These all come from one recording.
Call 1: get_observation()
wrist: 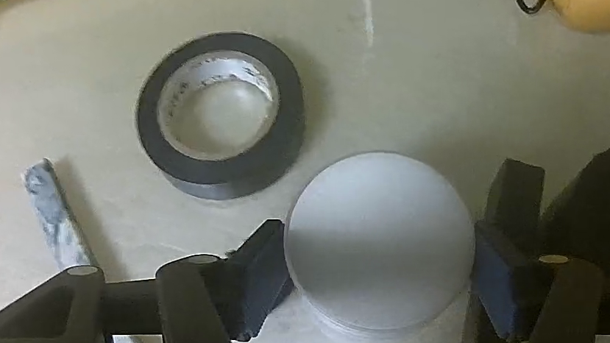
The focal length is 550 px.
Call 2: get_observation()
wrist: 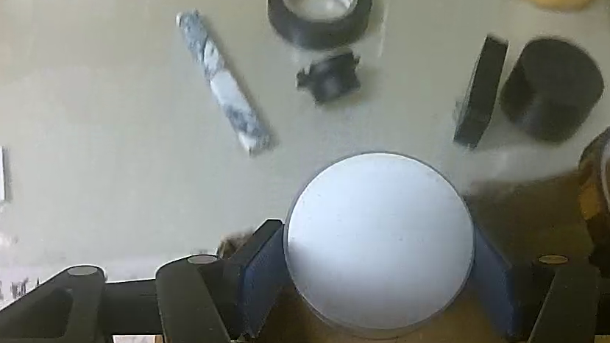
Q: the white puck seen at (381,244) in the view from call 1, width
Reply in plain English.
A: Around 49 mm, I'd say.
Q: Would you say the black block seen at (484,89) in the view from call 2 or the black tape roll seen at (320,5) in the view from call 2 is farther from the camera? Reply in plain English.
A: the black tape roll
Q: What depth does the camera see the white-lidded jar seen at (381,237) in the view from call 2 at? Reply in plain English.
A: The depth is 140 mm.
